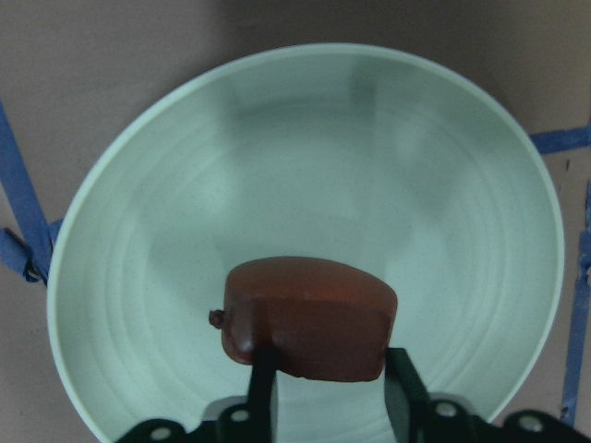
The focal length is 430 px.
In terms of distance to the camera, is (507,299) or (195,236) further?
(507,299)

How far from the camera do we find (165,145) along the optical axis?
0.476 feet

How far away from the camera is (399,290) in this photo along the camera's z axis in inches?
7.71

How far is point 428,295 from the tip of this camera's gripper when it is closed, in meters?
0.07

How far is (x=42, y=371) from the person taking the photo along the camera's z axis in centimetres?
18.3

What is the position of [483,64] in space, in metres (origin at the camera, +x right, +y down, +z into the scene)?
(0.075, -0.064, 0.173)

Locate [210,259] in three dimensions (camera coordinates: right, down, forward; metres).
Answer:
(-0.036, 0.015, 0.174)

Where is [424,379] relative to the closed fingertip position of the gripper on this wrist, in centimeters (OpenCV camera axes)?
(5.0, 1.9, 5.0)

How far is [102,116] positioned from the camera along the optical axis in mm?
155

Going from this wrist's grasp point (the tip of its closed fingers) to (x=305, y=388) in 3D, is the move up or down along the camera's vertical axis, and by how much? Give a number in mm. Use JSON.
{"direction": "down", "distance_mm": 21}

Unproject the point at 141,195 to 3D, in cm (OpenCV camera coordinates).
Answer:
(-5.6, -1.0, 15.3)

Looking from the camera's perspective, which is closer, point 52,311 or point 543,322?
point 52,311

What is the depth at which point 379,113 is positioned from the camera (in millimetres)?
162

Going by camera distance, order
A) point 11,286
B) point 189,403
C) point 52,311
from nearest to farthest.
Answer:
point 52,311 < point 11,286 < point 189,403

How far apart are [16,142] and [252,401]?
12.3 cm

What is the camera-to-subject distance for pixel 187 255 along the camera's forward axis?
0.17 metres

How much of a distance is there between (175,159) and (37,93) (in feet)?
0.17

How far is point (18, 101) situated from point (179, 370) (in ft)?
0.40

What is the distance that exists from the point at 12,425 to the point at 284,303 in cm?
14.7

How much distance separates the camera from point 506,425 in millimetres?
107

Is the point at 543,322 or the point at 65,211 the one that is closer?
the point at 65,211

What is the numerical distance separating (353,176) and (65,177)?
4.33 inches

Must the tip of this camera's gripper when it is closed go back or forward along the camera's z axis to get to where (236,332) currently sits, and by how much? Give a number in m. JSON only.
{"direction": "back", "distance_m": 0.019}

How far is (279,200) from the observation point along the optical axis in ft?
0.56

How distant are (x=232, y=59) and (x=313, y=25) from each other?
32 millimetres

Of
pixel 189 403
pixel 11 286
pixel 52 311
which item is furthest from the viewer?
pixel 189 403

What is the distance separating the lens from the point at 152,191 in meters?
0.15
